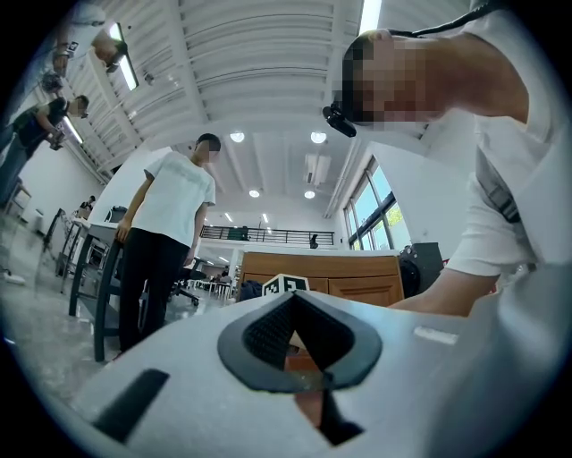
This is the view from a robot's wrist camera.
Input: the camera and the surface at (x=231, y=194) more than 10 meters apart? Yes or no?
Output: No.
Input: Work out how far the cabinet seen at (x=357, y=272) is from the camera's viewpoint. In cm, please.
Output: 41.7 centimeters.
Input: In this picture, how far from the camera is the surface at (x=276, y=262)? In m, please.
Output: 0.438 meters.
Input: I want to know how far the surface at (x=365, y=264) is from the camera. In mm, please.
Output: 429 millimeters.
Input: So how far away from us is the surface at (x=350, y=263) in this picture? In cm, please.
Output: 43.3 centimeters.
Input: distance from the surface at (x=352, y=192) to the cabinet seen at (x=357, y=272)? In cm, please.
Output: 598.3 centimeters.
